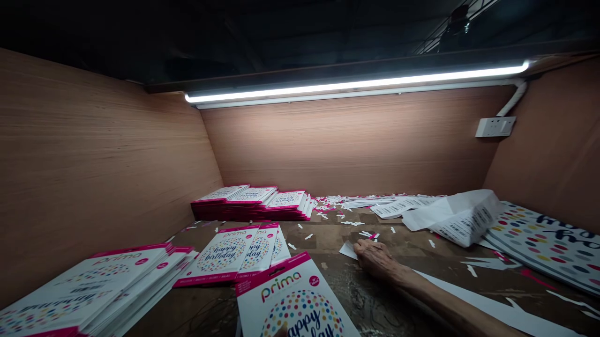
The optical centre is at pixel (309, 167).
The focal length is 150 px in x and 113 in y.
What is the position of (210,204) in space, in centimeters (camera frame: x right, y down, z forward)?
(-37.0, 18.3, 55.3)

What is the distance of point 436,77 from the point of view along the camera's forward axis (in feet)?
1.61

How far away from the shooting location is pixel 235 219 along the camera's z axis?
1.833ft

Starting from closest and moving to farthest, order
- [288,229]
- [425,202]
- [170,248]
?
1. [170,248]
2. [288,229]
3. [425,202]

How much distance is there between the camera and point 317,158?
2.142ft

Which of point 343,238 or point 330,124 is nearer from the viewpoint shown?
point 343,238

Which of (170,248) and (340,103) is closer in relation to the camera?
(170,248)

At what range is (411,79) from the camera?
0.50 m

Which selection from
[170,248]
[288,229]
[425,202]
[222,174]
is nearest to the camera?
[170,248]

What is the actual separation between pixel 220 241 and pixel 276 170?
0.39 metres

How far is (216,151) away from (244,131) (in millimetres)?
185

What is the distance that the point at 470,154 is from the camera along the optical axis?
2.035 ft

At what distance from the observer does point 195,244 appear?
1.469ft

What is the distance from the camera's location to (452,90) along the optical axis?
0.53 meters

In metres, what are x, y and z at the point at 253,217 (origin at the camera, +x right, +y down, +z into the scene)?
(-0.209, 0.245, 0.549)

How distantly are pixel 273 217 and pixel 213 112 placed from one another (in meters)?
0.61

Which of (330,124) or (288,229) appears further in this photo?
(330,124)

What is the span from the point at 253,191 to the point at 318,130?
44.8 cm

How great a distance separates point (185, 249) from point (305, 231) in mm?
319

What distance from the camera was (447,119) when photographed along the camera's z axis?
57.0 centimetres

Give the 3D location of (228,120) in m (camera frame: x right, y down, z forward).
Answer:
(-0.340, -0.265, 0.618)

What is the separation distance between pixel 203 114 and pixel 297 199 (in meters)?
0.61

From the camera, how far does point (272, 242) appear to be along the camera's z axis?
0.43 metres
